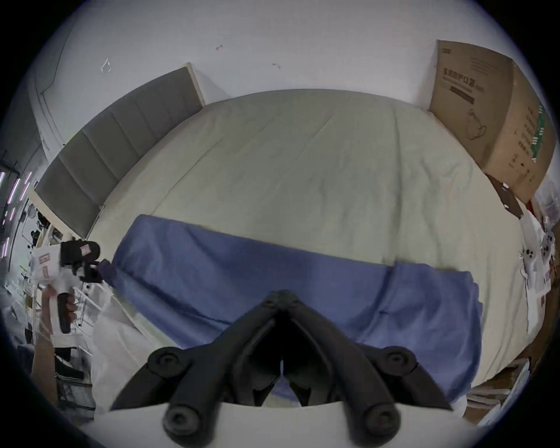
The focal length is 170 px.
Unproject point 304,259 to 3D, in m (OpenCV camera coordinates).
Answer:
(0.031, 0.045, 0.209)

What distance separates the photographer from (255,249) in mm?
228

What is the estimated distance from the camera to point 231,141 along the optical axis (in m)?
0.431

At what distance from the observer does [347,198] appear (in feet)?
0.828

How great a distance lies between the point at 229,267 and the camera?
215 mm

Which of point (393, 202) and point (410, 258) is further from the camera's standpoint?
point (393, 202)

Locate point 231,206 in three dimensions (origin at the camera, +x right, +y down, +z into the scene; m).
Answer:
(-0.084, -0.031, 0.282)

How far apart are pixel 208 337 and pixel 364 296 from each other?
192 millimetres

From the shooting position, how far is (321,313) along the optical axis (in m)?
0.166

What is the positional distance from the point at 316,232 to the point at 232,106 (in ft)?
2.693

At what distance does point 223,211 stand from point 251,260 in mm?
111

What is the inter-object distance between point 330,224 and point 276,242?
3.20 inches

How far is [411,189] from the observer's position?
0.796ft

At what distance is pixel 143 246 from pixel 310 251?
0.324m

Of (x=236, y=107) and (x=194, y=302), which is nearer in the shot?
(x=194, y=302)

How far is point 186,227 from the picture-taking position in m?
0.272

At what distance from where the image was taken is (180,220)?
28.6cm

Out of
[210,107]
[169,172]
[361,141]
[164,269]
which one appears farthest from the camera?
[210,107]

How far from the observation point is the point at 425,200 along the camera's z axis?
224mm

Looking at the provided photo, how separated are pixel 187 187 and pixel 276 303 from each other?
354 mm

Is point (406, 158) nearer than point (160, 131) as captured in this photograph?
Yes

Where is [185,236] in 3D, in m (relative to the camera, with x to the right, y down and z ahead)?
(-0.164, 0.022, 0.259)

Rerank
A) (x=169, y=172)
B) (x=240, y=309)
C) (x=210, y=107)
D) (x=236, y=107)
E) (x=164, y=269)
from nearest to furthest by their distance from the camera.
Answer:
(x=240, y=309)
(x=164, y=269)
(x=169, y=172)
(x=236, y=107)
(x=210, y=107)
